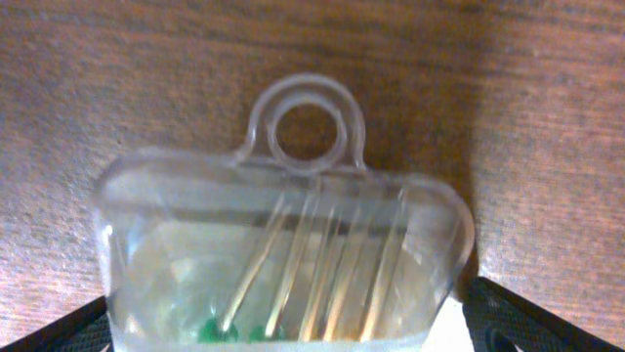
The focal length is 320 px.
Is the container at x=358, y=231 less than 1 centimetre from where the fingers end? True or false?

false

